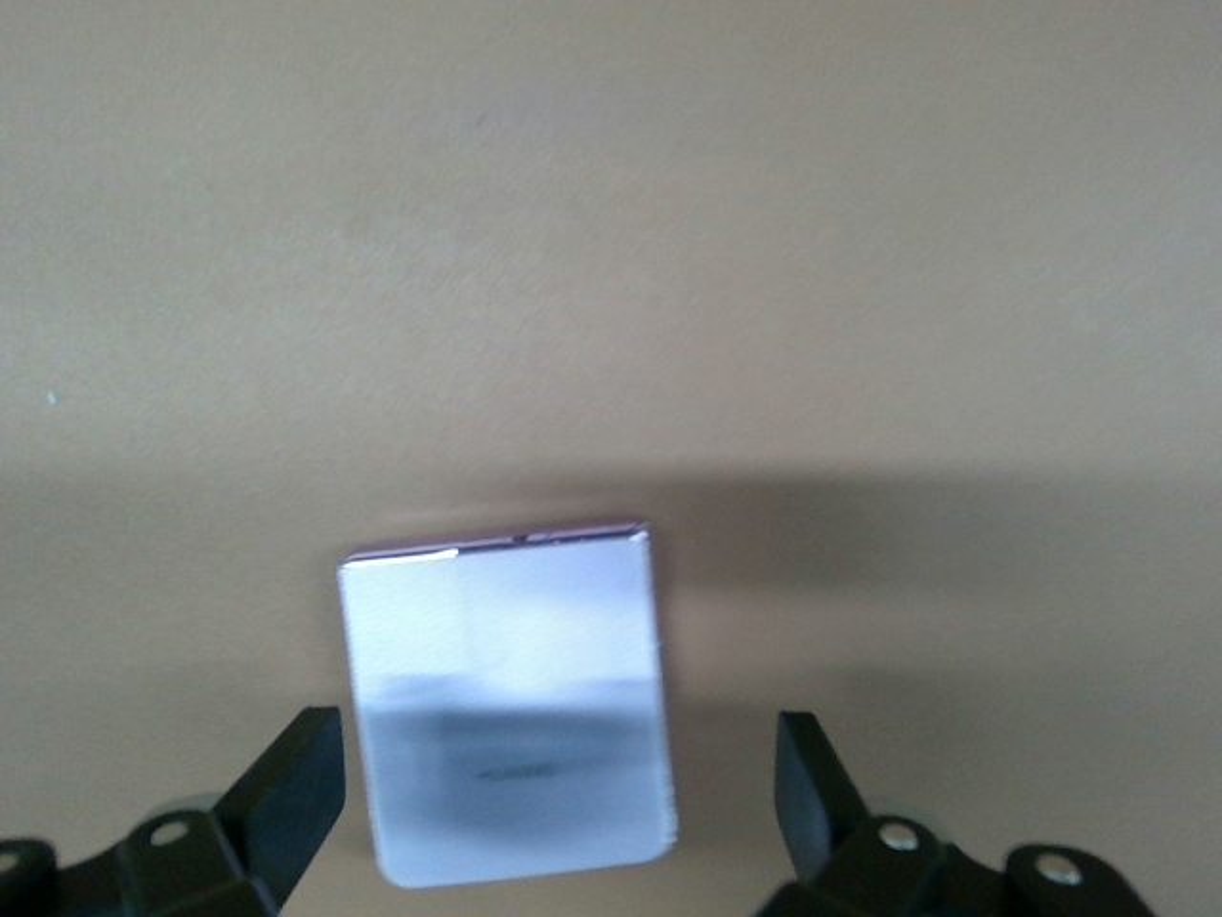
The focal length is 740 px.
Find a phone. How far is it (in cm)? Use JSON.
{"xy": [506, 658], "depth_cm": 17.1}
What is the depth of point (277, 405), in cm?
18.3
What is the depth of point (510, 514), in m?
0.187
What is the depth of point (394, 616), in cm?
16.9
